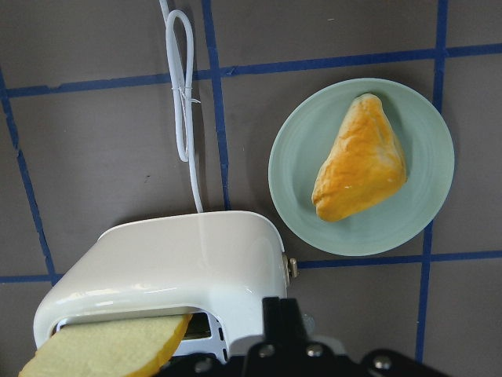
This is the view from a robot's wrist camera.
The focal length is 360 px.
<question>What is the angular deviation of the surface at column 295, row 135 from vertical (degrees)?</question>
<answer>~61°</answer>
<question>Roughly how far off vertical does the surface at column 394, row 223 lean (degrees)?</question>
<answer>~65°</answer>
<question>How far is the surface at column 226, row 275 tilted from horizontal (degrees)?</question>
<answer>~80°</answer>
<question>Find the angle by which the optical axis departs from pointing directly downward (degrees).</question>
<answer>~18°</answer>
